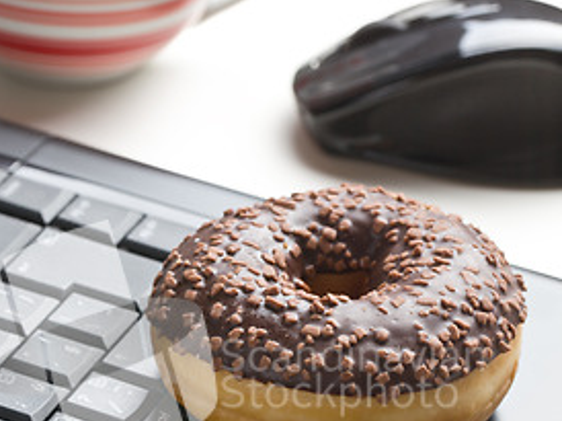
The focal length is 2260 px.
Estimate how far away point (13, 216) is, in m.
0.594
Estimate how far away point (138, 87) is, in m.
0.690
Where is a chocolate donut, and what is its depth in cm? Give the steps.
Position in the image: (339, 325)
Endpoints: (150, 317), (519, 337)
Span in pixels = sqrt((519 - 150)^2 + (337 - 317)^2) = 370 px
Real span: about 8.6 cm
Distance = focal length * real span / span in pixels = 2260 * 8.6 / 370 = 52.5 cm
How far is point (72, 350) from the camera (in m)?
0.554
